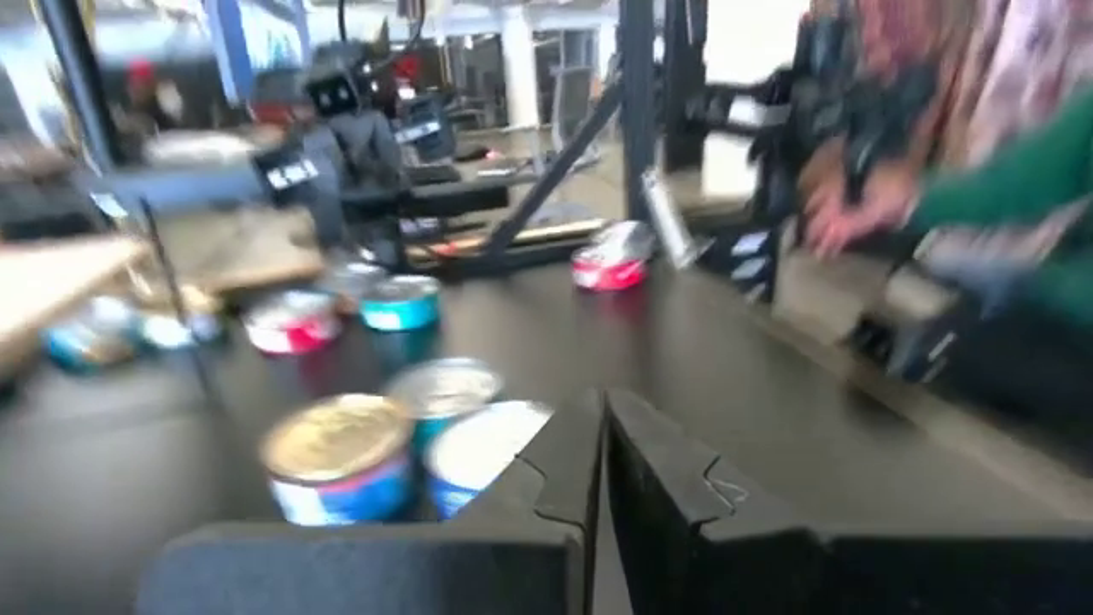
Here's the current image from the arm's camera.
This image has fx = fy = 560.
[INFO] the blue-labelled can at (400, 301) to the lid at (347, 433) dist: 25.3 cm
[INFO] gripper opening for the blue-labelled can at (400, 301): 8.0 cm
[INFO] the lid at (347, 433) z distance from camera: 34.2 cm
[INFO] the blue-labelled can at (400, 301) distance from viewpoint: 57.8 cm
